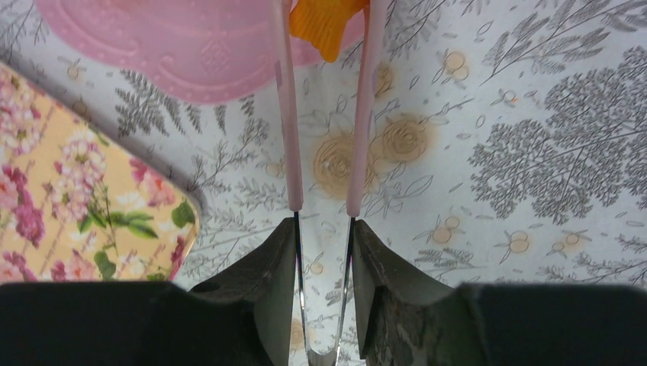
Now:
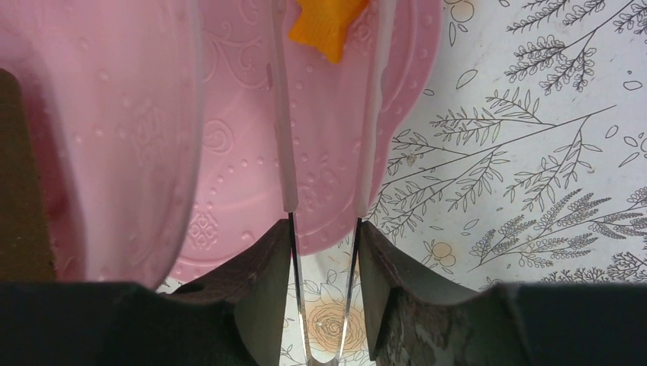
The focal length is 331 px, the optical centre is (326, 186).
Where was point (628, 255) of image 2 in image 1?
[639, 49]
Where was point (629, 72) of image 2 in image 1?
out of view
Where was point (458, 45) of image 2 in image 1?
out of view
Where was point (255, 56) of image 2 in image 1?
out of view
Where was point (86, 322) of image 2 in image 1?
on the gripper
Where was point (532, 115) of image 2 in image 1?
out of view
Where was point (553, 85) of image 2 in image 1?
out of view
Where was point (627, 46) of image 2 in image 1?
out of view
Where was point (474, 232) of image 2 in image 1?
[487, 38]
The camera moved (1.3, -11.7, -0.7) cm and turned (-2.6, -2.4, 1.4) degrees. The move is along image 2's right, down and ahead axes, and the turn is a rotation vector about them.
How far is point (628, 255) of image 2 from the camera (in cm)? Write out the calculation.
Same point in image 1: (639, 49)
Lens distortion: small
With the camera's turn undone = (639, 49) rotated by (2.6, 2.4, -1.4) degrees = (670, 16)
Disparity in y = 16 − 255 = -239 px
Pixels from centre = 16 − 186 = -170 px
Depth = (focal length × move down − pixels from centre × move ahead) ÷ disparity = (331 × (-11.7) − (-170) × (-0.7)) ÷ (-239) = (-3872.7 − 119) ÷ (-239) = -3991.7 ÷ (-239) = 16.7 cm
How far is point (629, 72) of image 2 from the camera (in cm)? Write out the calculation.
Same point in image 1: out of view, so can't triangulate
Depth by eye ≈ 14.2 cm
